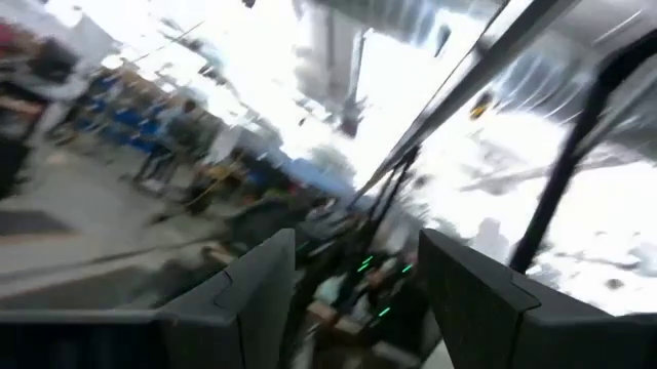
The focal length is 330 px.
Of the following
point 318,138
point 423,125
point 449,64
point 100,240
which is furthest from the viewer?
point 318,138

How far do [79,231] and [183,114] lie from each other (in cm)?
254.6

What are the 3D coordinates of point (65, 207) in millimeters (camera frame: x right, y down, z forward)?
(-2729, 208, 3387)

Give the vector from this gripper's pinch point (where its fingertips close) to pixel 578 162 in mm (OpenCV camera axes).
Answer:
(494, -70, 560)

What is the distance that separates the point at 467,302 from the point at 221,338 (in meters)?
0.06

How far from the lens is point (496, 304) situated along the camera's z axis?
0.216ft

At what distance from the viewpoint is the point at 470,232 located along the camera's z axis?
4221mm

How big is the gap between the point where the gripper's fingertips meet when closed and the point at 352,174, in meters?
5.02

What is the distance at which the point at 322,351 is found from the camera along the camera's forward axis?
6.123 feet

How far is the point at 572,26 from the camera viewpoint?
1862 mm

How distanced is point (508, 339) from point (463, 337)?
1.8cm

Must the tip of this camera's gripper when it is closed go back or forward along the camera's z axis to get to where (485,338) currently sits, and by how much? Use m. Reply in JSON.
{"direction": "back", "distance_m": 0.040}

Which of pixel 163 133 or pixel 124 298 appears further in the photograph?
pixel 163 133

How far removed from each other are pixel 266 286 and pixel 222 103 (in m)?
5.42

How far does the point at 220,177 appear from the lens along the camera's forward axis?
519.7 cm

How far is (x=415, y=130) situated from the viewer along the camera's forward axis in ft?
9.11

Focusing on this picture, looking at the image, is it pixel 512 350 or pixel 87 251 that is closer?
pixel 512 350

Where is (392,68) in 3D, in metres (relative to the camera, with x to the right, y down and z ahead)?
(0.610, -1.173, 3.266)

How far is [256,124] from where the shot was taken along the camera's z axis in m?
5.15

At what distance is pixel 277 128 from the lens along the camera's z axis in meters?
5.11

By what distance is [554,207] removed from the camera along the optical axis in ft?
2.28

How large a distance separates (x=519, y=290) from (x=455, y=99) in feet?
7.17

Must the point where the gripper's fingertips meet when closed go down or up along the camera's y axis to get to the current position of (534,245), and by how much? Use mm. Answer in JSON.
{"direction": "down", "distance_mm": 104}

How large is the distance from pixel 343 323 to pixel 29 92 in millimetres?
3572

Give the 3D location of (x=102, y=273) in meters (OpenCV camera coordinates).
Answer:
(-1.816, 0.684, 2.621)

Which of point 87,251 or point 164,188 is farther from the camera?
point 164,188

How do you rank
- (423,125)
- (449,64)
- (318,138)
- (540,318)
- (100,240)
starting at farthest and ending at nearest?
(318,138) → (100,240) → (423,125) → (449,64) → (540,318)
